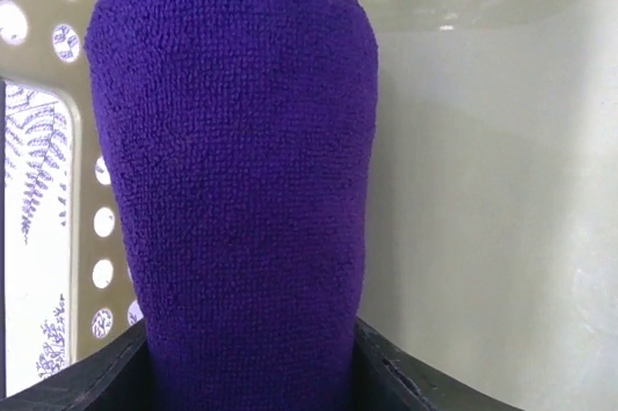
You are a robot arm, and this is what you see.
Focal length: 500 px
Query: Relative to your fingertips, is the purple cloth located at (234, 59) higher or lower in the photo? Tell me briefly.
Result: In the photo, the purple cloth located at (234, 59) appears higher than the fingertips.
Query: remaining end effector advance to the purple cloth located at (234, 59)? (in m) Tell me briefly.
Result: About 0.005 m, forward only.
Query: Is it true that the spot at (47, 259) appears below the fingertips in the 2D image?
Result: No.
